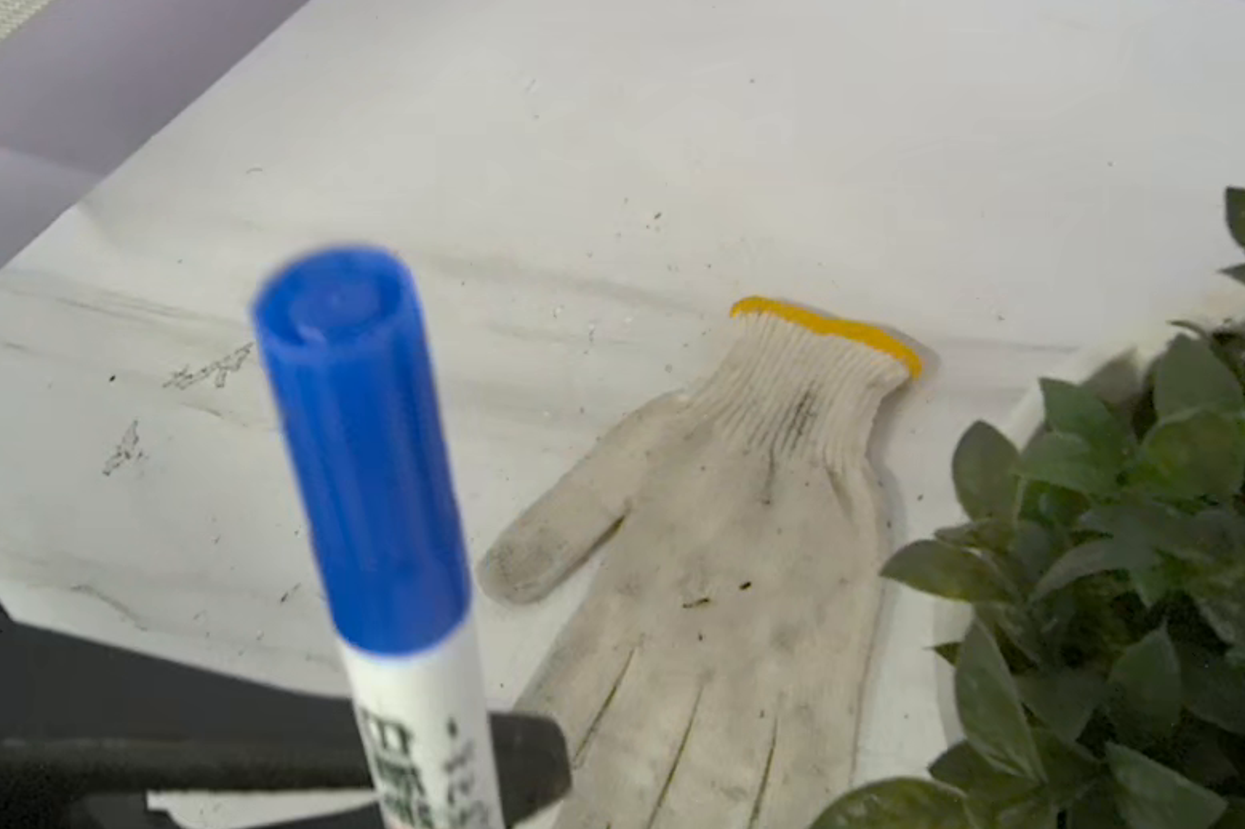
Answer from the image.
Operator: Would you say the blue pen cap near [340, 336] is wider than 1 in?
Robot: No.
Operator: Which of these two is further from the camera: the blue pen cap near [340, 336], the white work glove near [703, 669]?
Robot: The white work glove.
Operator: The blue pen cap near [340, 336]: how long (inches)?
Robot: 1.4 in.
